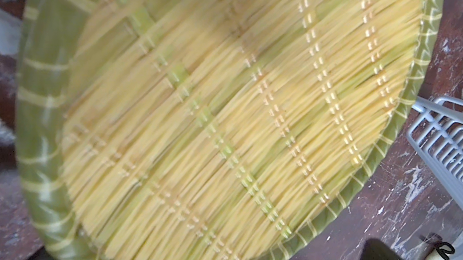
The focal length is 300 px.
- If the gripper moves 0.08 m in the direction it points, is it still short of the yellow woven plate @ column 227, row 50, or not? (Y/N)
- N
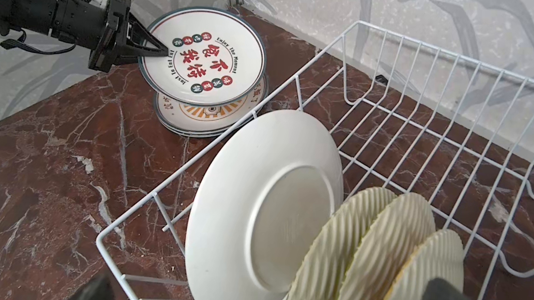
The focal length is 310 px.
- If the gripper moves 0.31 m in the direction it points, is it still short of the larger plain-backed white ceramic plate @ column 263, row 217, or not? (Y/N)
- N
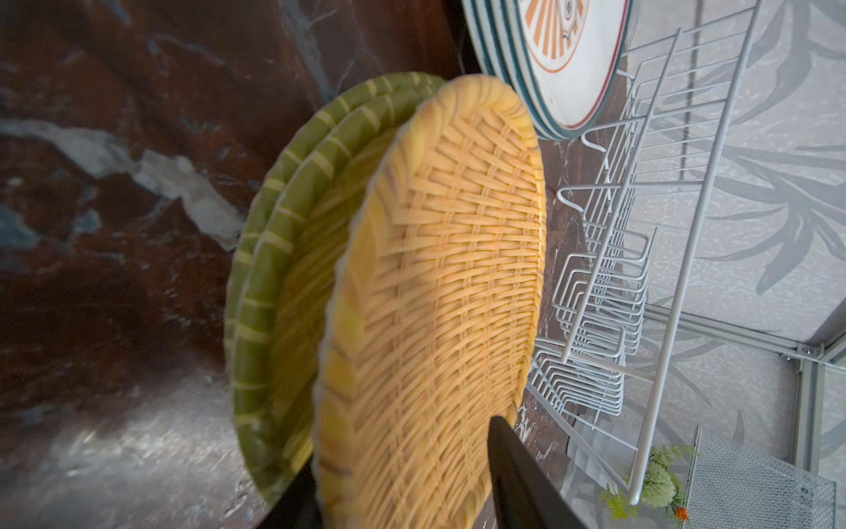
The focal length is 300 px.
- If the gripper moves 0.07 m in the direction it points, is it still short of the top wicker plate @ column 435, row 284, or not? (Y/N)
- N
